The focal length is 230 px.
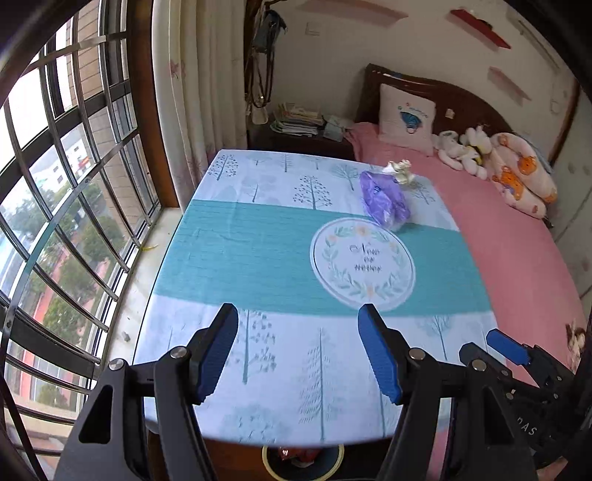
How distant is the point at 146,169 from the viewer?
69.6 cm

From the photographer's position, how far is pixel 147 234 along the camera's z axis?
76.7cm

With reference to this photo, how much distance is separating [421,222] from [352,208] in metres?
0.172

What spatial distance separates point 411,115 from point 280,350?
127.6cm

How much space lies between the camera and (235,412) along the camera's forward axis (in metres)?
0.219

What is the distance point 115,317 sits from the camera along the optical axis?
0.548 m

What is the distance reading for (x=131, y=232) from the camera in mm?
660

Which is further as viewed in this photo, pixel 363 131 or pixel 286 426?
pixel 363 131

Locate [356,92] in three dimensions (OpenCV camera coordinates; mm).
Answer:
(376, -957, 1118)

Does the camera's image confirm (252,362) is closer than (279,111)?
Yes

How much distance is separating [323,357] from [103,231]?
672mm

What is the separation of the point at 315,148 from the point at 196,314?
3.284ft

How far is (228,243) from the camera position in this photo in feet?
1.241

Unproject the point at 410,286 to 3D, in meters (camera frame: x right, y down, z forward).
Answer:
(0.201, 0.064, 0.359)

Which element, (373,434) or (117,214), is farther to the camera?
(117,214)

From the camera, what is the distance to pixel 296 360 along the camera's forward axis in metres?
0.272

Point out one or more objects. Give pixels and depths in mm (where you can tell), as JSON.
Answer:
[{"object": "crumpled purple plastic bag", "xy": [384, 202], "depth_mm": 427}, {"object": "barred window", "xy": [55, 222]}, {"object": "cloth-covered table", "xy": [259, 259], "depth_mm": 364}, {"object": "pink bed", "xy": [518, 259]}, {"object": "scrunched white paper wad", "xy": [399, 171], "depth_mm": 510}, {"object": "yellow-rimmed bin", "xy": [303, 464]}]

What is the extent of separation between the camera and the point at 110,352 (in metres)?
0.480
